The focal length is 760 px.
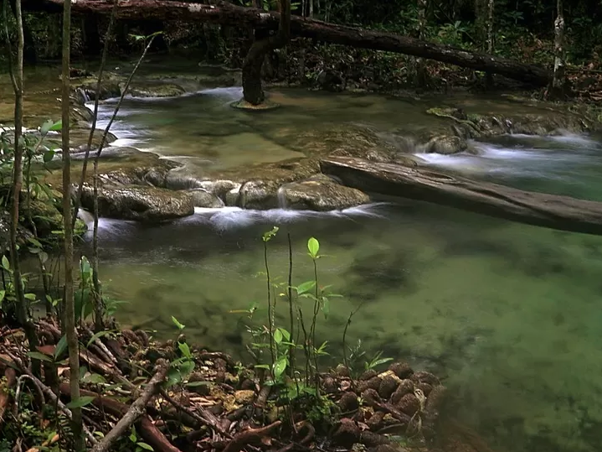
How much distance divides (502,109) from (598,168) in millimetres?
2508

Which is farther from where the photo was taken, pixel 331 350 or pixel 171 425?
pixel 331 350

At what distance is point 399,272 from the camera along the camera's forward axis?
609 cm

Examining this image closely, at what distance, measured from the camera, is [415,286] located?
5.81m

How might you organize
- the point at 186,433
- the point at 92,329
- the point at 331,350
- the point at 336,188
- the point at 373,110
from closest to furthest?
the point at 186,433, the point at 92,329, the point at 331,350, the point at 336,188, the point at 373,110

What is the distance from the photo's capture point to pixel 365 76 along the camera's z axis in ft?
44.8

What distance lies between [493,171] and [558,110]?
328 cm

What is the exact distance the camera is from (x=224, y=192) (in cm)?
759

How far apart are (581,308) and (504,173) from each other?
3959 mm

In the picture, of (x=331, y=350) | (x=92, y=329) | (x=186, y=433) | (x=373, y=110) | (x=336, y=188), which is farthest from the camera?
(x=373, y=110)

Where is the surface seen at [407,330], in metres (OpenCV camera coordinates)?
(0.70, 0.69, 5.03)

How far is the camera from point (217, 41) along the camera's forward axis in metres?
15.8

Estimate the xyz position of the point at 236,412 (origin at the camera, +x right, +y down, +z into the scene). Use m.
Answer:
(-0.30, 0.87, 3.58)

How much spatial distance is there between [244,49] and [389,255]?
9.66m

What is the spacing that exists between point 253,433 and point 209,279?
2.57m

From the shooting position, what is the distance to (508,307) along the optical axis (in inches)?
216

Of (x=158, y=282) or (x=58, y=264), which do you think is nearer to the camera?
(x=58, y=264)

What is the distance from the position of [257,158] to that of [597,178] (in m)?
4.08

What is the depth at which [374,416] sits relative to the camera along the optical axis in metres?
3.82

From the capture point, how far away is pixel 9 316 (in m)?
4.03

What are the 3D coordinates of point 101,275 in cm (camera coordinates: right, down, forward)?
(-152, 38, 581)

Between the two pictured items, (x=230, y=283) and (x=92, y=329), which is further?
(x=230, y=283)

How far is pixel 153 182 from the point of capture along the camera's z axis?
785 centimetres
